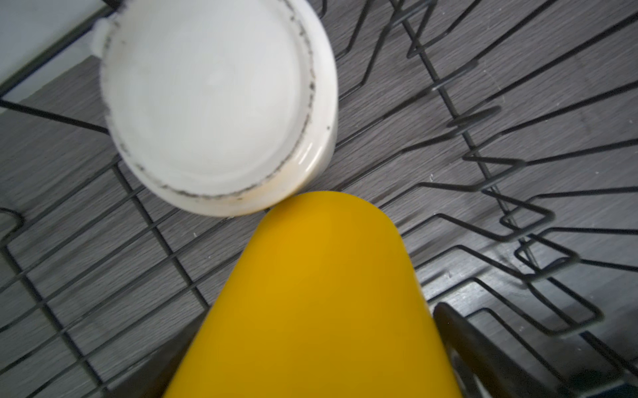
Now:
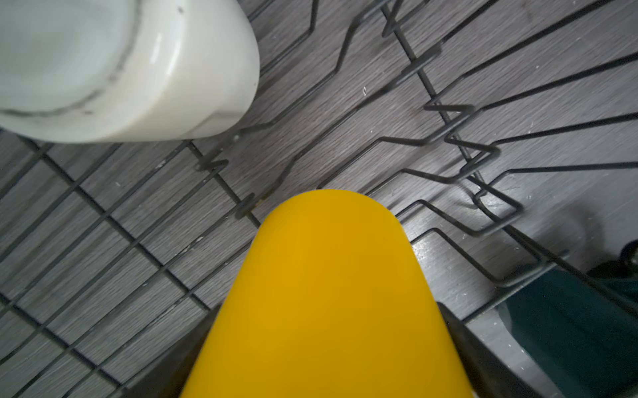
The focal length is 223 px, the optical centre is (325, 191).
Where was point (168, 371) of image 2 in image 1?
on the gripper
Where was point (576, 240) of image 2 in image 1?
out of view
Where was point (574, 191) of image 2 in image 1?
out of view
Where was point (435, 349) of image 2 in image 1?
moved
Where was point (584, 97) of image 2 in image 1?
out of view
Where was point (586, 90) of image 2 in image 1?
out of view
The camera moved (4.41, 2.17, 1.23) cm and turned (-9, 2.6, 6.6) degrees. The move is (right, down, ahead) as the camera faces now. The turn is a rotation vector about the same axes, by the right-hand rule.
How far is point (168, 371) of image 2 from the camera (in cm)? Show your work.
Same point in image 1: it moves with the camera, so can't triangulate
Estimated depth ≈ 5.5 cm
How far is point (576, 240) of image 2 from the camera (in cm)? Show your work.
Same point in image 1: out of view, so can't triangulate
Estimated depth ≈ 20.2 cm
